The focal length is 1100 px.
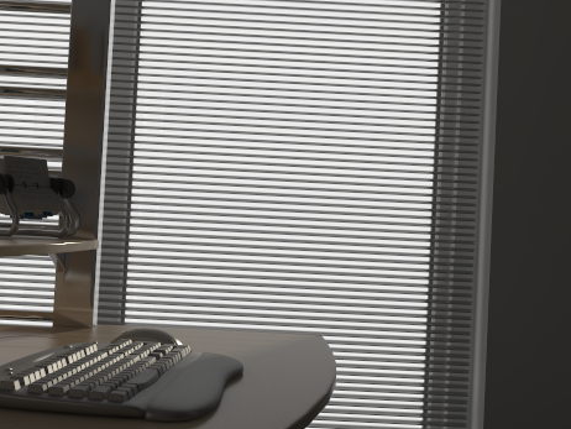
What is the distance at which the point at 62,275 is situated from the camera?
195cm

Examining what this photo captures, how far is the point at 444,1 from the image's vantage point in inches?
115

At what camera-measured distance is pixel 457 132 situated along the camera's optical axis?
119 inches

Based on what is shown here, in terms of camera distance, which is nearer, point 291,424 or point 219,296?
point 291,424

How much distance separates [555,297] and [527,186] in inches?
11.7

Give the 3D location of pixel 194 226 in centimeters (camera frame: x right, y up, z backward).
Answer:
(-24, -3, -290)

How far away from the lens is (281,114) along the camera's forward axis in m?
3.02

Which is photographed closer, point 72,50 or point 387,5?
point 72,50

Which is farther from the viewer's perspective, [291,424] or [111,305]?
[111,305]

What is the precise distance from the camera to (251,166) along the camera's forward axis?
302 cm

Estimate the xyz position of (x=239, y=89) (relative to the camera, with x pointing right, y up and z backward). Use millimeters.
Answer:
(-128, 345, -3017)

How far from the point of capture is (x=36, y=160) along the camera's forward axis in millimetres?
1883

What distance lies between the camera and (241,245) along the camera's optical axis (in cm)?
290

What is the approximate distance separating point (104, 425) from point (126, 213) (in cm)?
193

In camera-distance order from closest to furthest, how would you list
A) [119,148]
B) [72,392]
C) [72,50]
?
[72,392], [72,50], [119,148]

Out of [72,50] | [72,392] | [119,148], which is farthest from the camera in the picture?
[119,148]

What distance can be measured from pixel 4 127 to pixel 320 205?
2.82 feet

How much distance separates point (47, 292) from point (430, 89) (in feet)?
3.85

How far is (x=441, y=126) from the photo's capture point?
2938 millimetres

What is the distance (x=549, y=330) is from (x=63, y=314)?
143 centimetres

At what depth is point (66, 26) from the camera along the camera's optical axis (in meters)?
2.86

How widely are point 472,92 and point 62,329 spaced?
1.46 metres

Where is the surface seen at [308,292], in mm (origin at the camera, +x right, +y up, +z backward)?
(62, -213, -3029)
